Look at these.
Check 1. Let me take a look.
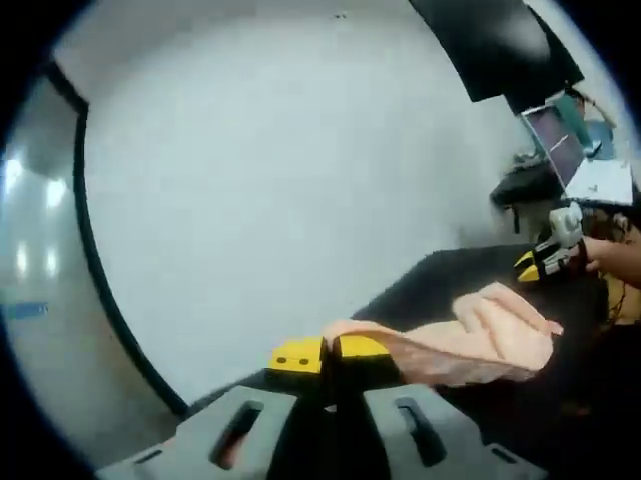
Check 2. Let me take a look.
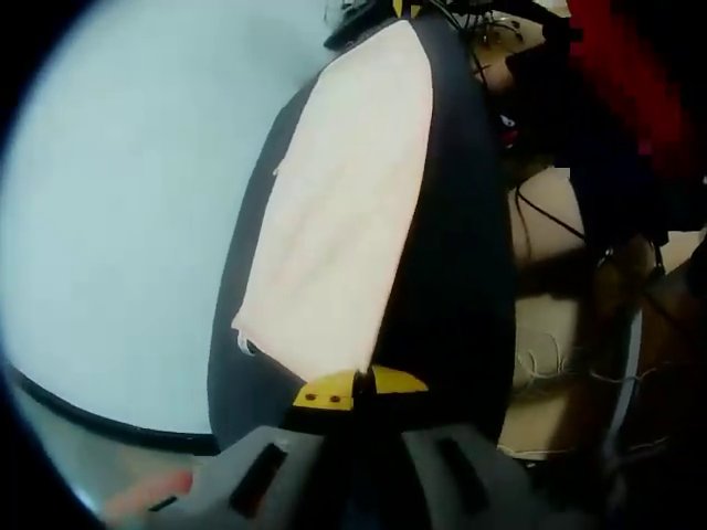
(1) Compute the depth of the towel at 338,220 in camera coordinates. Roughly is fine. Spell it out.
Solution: two hundred thirty-two millimetres
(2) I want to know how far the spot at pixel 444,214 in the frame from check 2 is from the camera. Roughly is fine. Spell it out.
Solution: one hundred sixty millimetres
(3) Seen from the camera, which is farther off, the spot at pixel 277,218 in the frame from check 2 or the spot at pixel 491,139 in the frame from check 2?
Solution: the spot at pixel 277,218 in the frame from check 2
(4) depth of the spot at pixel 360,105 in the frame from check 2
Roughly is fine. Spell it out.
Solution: two hundred eighty-two millimetres
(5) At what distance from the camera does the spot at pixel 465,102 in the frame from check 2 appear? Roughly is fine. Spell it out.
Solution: one hundred seventy-one millimetres
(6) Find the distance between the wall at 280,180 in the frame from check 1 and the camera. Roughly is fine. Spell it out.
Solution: six hundred eighty-three millimetres
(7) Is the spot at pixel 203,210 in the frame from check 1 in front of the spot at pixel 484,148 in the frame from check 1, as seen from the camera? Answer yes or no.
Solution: yes
